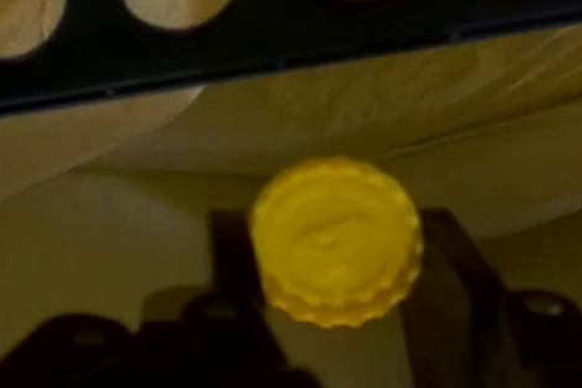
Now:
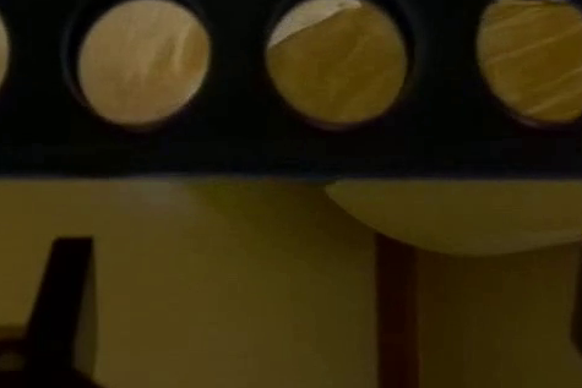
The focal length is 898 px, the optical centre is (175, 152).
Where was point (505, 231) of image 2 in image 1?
[513, 206]
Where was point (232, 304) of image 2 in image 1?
hidden
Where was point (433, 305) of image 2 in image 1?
hidden
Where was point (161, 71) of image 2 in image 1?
hidden
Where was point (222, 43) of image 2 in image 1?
out of view
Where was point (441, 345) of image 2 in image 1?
hidden
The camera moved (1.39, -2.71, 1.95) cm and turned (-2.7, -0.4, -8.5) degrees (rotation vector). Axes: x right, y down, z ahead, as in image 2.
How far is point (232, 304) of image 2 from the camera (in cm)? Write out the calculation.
In image 1: hidden, so can't triangulate
Depth by eye: about 183.8 cm
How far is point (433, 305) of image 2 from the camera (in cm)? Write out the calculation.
In image 1: hidden, so can't triangulate
Depth by eye: about 204.9 cm
